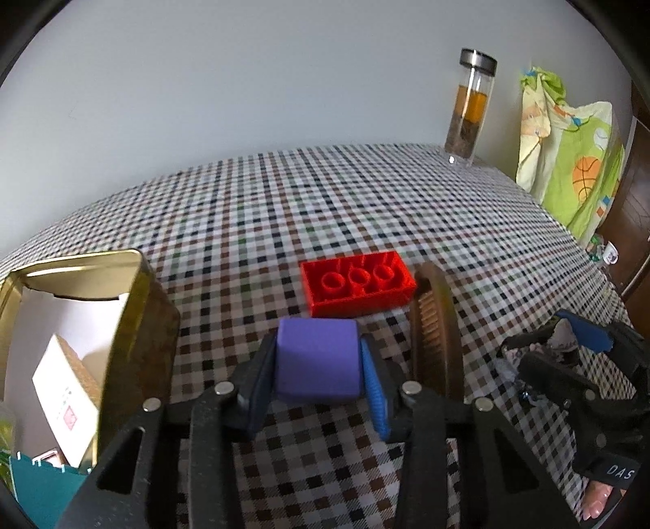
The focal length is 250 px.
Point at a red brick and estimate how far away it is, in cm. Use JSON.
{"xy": [358, 287], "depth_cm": 13.7}
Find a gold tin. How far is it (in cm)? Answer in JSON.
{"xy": [134, 334], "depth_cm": 8.5}
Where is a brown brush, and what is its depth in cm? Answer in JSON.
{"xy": [435, 326], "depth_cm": 12.2}
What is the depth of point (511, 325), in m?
0.143
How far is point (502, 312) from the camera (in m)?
0.151
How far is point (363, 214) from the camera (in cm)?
21.6
